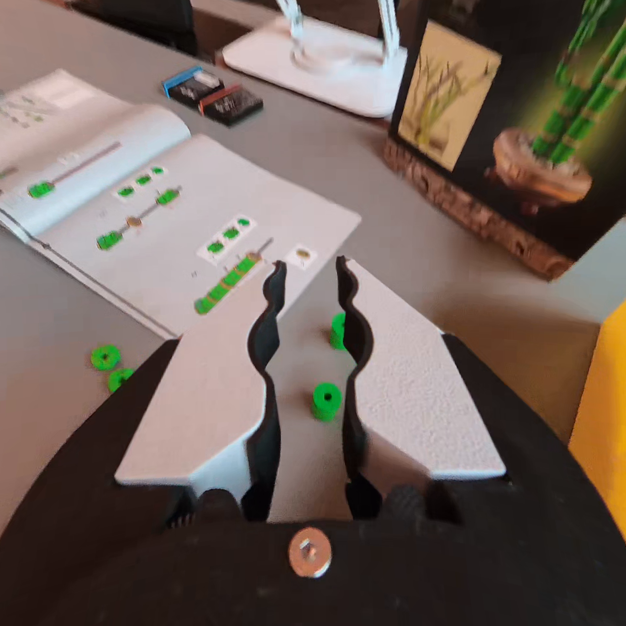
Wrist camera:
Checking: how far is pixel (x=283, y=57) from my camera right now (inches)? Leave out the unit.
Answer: 17.4
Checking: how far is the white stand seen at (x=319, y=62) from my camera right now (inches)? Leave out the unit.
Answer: 16.7
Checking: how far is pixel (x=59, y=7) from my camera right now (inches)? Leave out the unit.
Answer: 19.1
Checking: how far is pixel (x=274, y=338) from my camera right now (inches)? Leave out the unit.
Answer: 4.3
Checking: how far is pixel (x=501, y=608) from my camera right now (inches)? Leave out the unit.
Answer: 1.8
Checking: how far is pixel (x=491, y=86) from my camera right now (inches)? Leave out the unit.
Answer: 9.4
